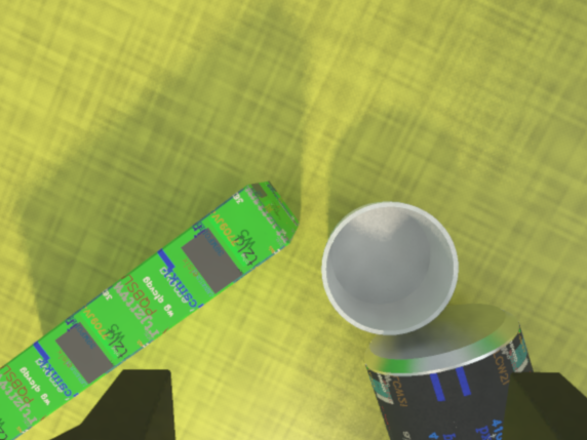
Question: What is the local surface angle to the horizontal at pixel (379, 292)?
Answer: ~0 degrees

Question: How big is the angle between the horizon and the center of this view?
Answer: ~84 degrees

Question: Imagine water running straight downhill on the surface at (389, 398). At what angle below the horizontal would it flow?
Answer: ~57 degrees

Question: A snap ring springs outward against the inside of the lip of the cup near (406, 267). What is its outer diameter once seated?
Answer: ~5.2 centimetres

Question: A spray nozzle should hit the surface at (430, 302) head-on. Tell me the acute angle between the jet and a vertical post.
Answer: ~87 degrees

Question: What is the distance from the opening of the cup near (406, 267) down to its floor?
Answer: ~3.6 centimetres

